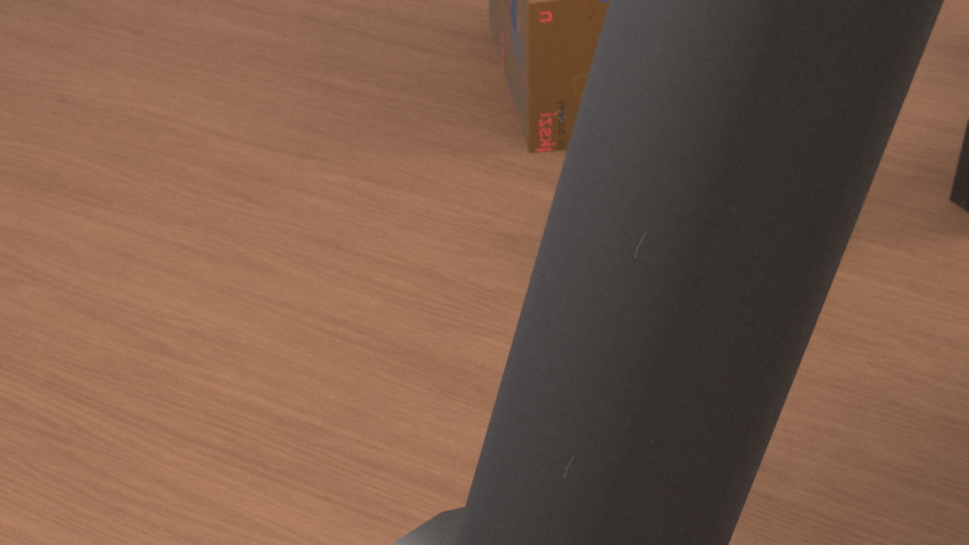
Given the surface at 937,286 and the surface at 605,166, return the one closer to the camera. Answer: surface at 605,166
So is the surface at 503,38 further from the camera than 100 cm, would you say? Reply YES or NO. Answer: NO
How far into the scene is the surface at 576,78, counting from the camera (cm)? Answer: 76
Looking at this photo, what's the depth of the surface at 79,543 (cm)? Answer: 56
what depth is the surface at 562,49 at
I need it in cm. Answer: 74
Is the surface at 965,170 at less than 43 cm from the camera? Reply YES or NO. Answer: NO
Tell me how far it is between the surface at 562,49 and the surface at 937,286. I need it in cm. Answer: 24
